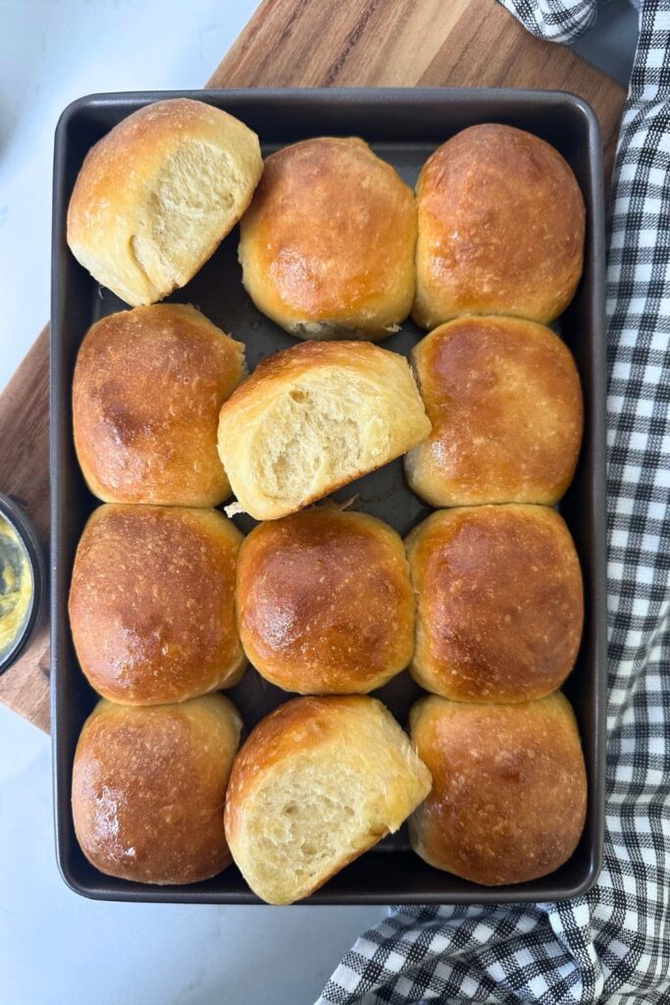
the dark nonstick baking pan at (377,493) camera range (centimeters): 55.7
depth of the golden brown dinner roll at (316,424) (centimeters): 48.2
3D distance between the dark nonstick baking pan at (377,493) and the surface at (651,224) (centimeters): 16.9
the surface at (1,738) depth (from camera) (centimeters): 61.7
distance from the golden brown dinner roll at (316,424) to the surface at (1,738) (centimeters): 25.8
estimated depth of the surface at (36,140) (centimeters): 64.3
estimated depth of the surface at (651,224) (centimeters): 53.7
